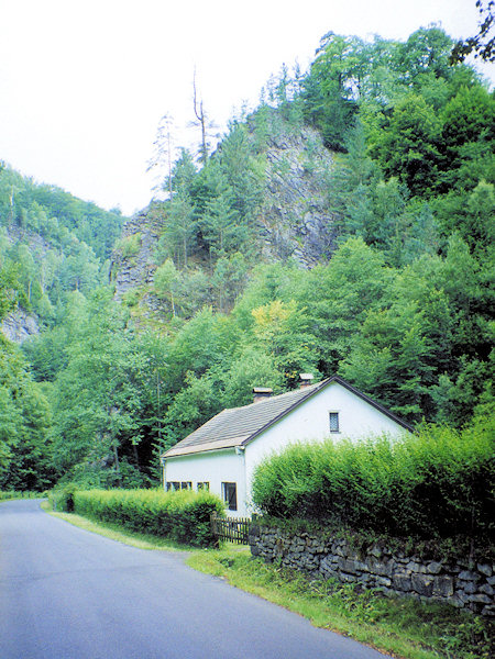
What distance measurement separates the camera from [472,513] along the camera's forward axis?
21.4 feet

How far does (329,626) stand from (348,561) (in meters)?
1.61

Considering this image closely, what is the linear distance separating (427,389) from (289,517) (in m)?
19.3

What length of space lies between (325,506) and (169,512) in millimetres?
8817

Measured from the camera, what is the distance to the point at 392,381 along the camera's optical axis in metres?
29.2

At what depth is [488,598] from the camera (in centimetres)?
616

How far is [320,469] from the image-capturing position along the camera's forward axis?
984 cm

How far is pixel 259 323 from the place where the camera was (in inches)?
1478

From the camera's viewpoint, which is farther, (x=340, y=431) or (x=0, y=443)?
(x=0, y=443)

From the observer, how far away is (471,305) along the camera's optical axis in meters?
29.0

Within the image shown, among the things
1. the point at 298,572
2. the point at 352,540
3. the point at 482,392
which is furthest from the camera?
the point at 482,392

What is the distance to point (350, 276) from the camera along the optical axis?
37906 mm

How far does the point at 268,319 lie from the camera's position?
3741 cm

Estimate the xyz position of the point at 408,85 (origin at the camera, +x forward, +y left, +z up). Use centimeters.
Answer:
(5759, -1822, 2768)

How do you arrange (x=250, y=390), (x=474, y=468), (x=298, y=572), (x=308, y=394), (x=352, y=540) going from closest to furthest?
(x=474, y=468) < (x=352, y=540) < (x=298, y=572) < (x=308, y=394) < (x=250, y=390)

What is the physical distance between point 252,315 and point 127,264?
73.1 feet

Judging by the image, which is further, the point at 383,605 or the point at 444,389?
the point at 444,389

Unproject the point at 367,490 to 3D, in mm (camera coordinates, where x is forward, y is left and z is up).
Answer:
(8461, -2001, -2677)

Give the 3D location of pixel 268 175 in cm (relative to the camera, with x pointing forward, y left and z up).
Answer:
(6062, -255, 1840)

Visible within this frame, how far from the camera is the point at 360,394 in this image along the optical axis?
22203mm

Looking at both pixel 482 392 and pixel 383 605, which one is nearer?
pixel 383 605

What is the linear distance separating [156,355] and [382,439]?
35.6 m

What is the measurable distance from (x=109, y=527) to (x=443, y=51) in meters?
58.1
